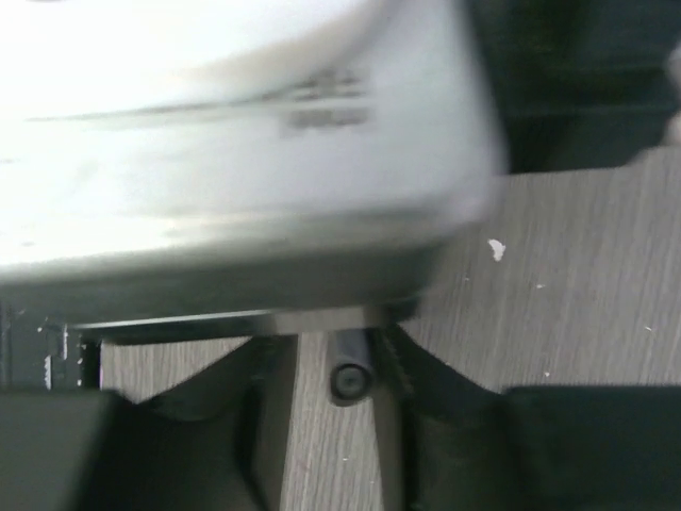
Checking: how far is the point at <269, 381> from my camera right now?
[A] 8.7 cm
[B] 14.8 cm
[A]
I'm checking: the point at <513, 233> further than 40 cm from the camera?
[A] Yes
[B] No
[B]
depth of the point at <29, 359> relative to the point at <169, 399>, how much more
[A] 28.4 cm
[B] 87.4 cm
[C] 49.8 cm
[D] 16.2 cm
[D]
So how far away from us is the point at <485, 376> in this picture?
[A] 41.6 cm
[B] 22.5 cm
[B]
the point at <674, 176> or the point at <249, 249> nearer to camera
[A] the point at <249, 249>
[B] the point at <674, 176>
[A]
